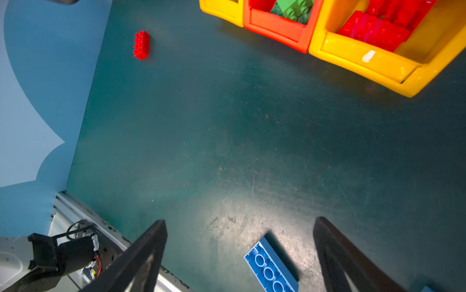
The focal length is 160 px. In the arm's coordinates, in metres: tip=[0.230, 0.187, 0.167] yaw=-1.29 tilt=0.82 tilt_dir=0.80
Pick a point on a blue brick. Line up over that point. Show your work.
Blue brick: at (270, 269)
Where the gripper would land: (283, 197)
Error right in the picture ≈ -0.016 m
Error up in the picture ≈ -0.078 m
Picture right, in the arm's axes = (cos(yaw), sin(yaw)) = (cos(-1.29), sin(-1.29)) = (0.277, -0.961)
Picture up, in the arm's axes = (-sin(yaw), cos(yaw)) = (0.961, 0.277)
Move = error right × picture right + error up × picture up = -0.016 × (0.277, -0.961) + (-0.078) × (0.961, 0.277) = (-0.079, -0.006) m
New position = tip + move = (0.230, 0.187) + (-0.079, -0.006) = (0.151, 0.181) m
Length of the move = √((-0.079)² + (-0.006)²) = 0.079 m
Lined up before the move (within 0.02 m)? 0.079 ≥ 0.02, so no
